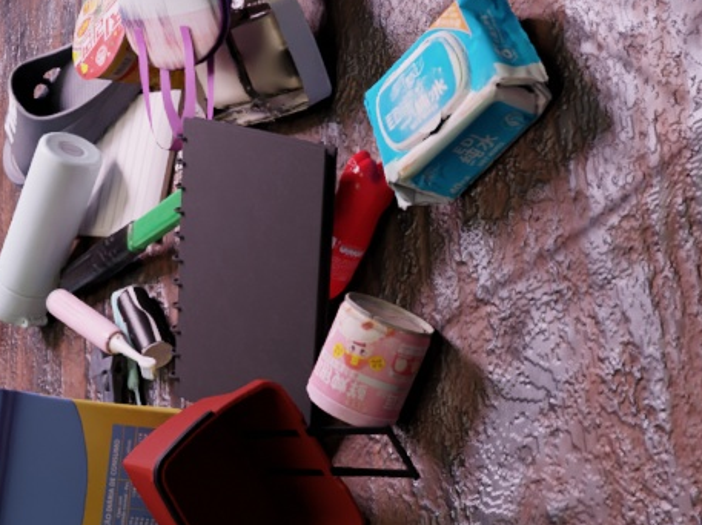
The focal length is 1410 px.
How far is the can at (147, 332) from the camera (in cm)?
126.5
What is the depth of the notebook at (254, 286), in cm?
108.1
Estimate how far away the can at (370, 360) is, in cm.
97.4
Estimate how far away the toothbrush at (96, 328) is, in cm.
127.3
